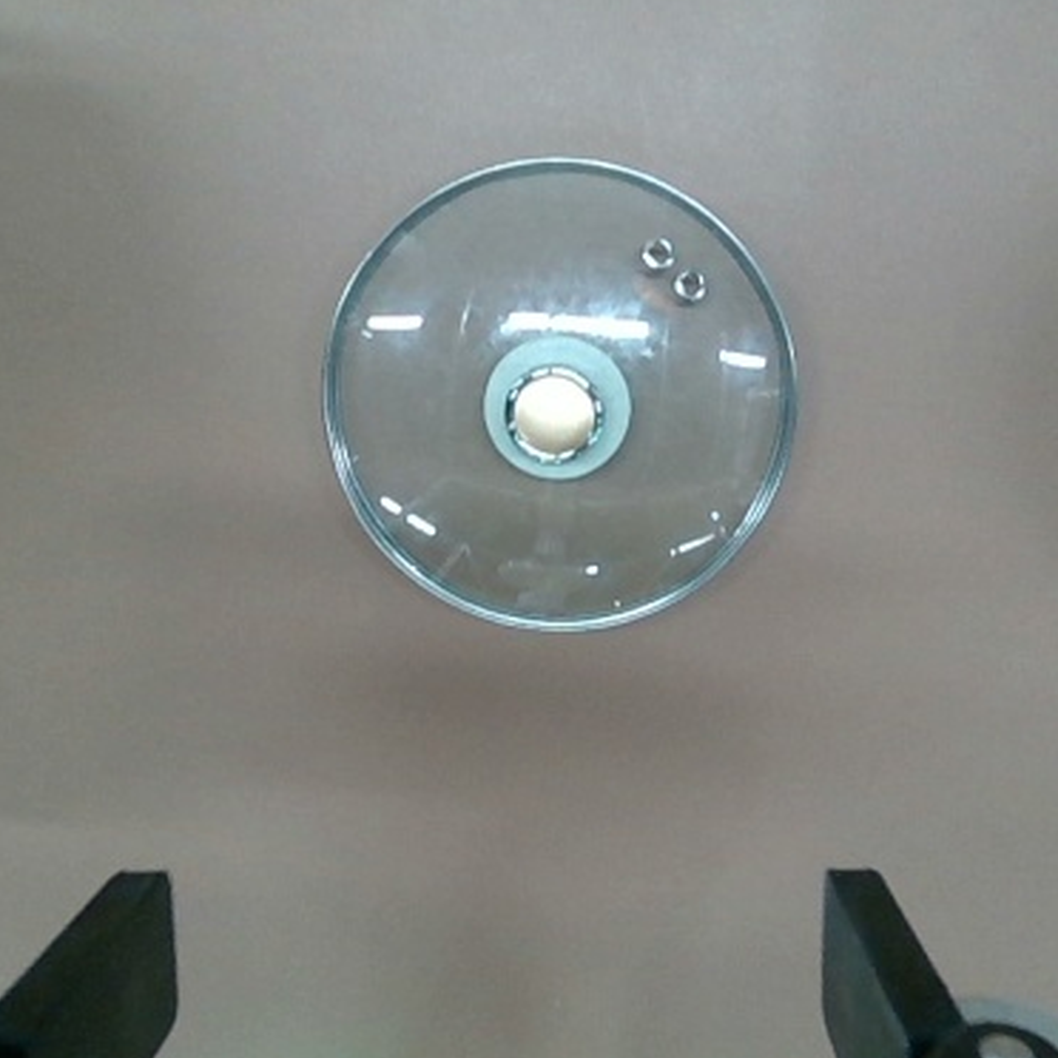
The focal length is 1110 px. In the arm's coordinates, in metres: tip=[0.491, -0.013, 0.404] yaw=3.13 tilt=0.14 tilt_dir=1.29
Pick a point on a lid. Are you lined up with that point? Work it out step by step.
Lid: at (558, 379)
Going straight down, the gripper lands at: (579, 436)
Offset right in the image ≈ -0.008 m
Offset up in the image ≈ 0.028 m
Image right, in the arm's axes = (cos(yaw), sin(yaw)) = (cos(3.13), sin(3.13)) = (-1.000, 0.012)
Image up, in the arm's axes = (-sin(yaw), cos(yaw)) = (-0.012, -1.000)
Move = offset right × image right + offset up × image up = -0.008 × (-1.000, 0.012) + 0.028 × (-0.012, -1.000) = (0.008, -0.028) m
Goal = tip + move = (0.491, -0.013) + (0.008, -0.028) = (0.499, -0.041) m
Length of the move = √(0.008² + (-0.028)²) = 0.029 m
Lined up (within 0.02 m)? 0.029 ≥ 0.02, so no
